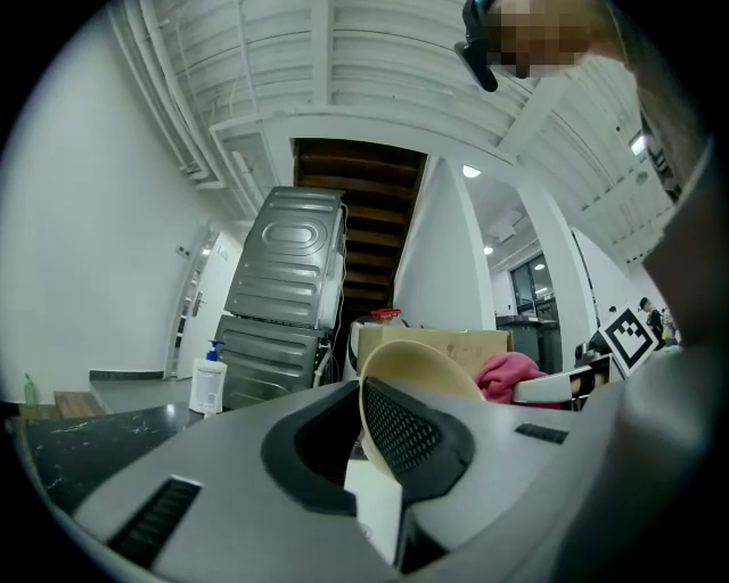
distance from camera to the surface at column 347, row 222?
1801 millimeters.
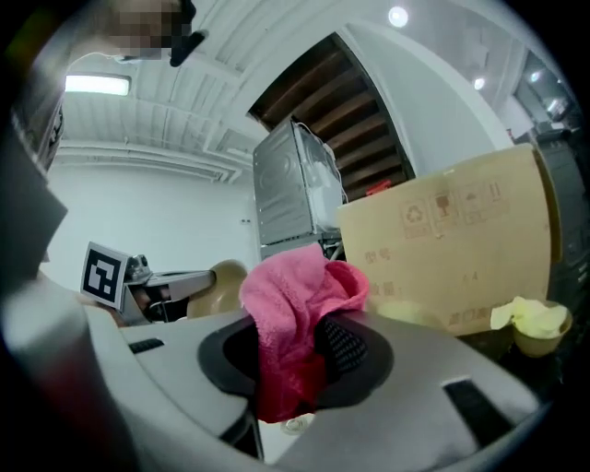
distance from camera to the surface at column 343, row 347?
70 millimeters.
